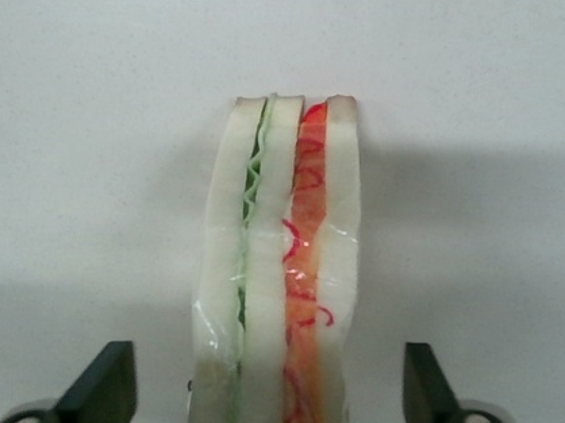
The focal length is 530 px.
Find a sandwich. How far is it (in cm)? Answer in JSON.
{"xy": [277, 303], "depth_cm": 14.6}
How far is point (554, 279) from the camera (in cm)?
22.3
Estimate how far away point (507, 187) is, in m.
0.21
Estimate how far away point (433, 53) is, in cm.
19.9
